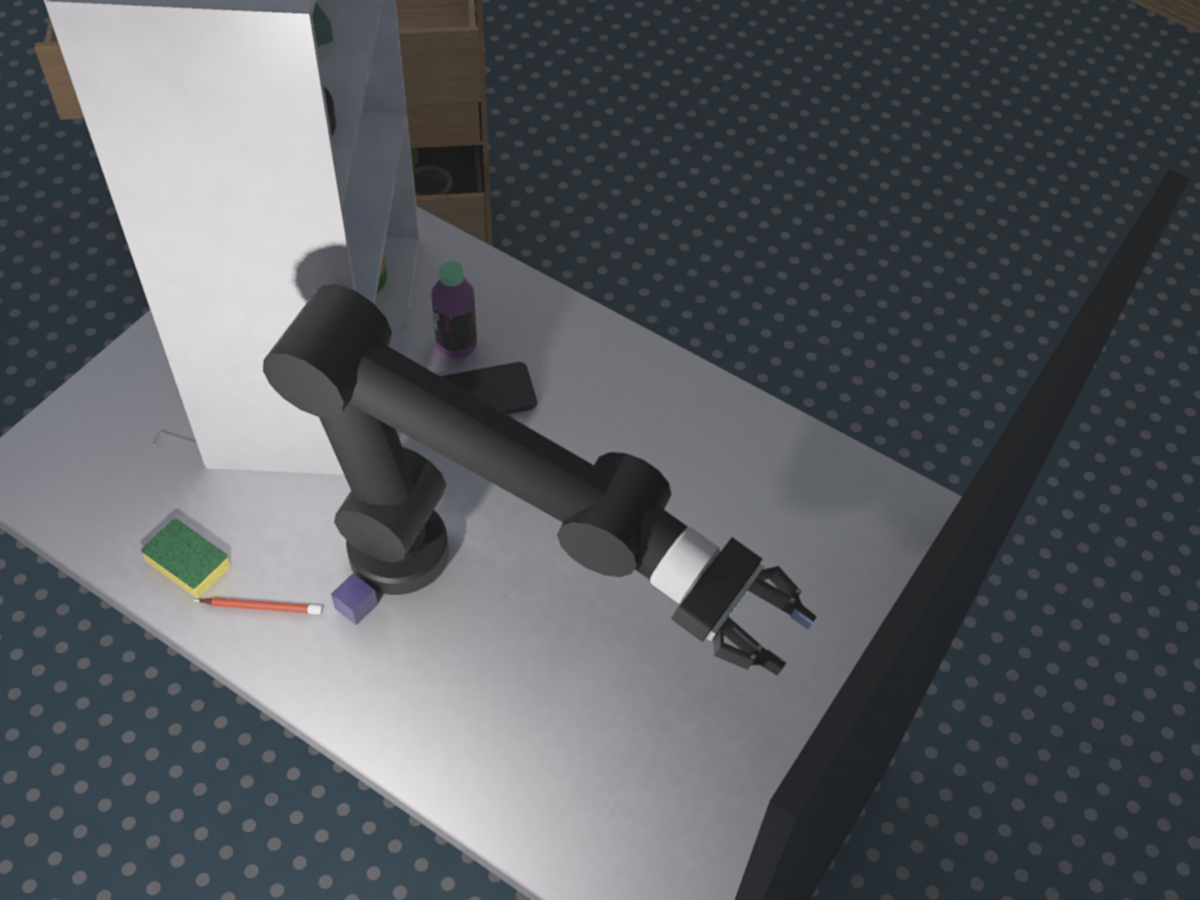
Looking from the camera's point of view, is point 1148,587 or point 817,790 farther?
point 1148,587

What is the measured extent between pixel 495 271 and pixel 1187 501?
59.44 inches

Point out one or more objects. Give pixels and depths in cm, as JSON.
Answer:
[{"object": "pen", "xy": [262, 605], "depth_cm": 159.1}, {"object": "block", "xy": [354, 599], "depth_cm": 157.1}]

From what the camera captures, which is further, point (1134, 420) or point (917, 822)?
point (1134, 420)

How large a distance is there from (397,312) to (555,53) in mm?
1704

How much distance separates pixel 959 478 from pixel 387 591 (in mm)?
1425

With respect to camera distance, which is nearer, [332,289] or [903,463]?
[332,289]

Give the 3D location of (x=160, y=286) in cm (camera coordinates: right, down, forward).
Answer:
(-45.3, -16.9, 144.0)

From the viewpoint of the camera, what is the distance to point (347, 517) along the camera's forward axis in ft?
4.990

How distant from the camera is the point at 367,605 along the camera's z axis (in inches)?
62.43

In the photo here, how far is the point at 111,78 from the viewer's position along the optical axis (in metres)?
1.219

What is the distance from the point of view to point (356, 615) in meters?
1.577

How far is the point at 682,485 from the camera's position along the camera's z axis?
1718mm

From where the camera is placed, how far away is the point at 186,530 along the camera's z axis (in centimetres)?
162.6

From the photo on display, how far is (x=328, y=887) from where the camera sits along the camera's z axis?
218.2cm

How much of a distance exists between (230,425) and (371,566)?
0.239 m

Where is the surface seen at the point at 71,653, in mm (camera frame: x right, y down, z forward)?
(-909, 350, 2400)

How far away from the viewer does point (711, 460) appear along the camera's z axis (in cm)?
174.2
